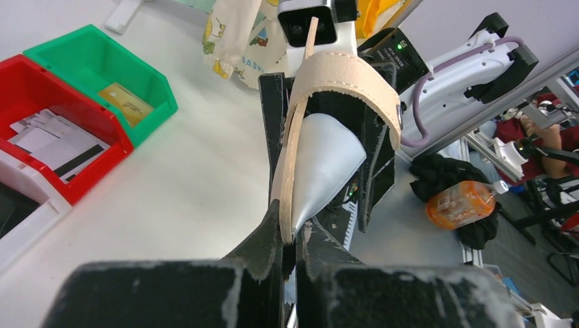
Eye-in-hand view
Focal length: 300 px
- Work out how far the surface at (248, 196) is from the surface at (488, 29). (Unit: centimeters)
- 46.6 cm.
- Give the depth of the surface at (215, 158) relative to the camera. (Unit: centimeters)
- 56.7 cm.
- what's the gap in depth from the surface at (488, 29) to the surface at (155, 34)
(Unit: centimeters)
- 23.6 cm.
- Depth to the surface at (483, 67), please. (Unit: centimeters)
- 39.3 cm.
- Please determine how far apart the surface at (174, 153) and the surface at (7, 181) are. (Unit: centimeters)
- 22.0 cm.
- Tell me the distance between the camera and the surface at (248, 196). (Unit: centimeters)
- 56.6 cm.
